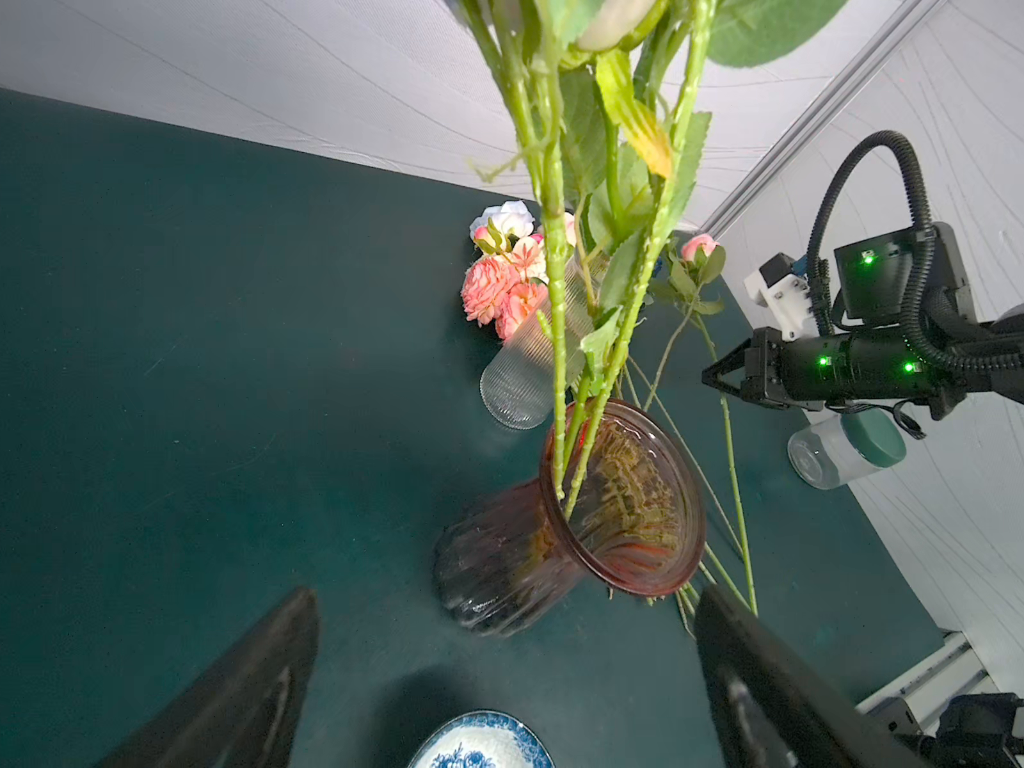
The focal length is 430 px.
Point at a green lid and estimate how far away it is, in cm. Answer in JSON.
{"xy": [868, 427], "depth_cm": 55.2}
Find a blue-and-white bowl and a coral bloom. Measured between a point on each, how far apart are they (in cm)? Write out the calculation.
Blue-and-white bowl: pixel (480, 740), depth: about 29.1 cm
Coral bloom: pixel (489, 276), depth: about 47.0 cm
Difference in the image plane: about 33.3 cm
Depth difference = 47.0 - 29.1 = 17.9 cm
Total distance = sqrt(difference in the image plane^2 + depth difference^2) = sqrt(33.3^2 + 17.9^2) = 37.8 cm
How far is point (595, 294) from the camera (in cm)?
17.4
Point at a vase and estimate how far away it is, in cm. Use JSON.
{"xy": [514, 555], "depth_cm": 26.9}
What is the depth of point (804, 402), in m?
0.39
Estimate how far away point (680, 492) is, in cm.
23.6
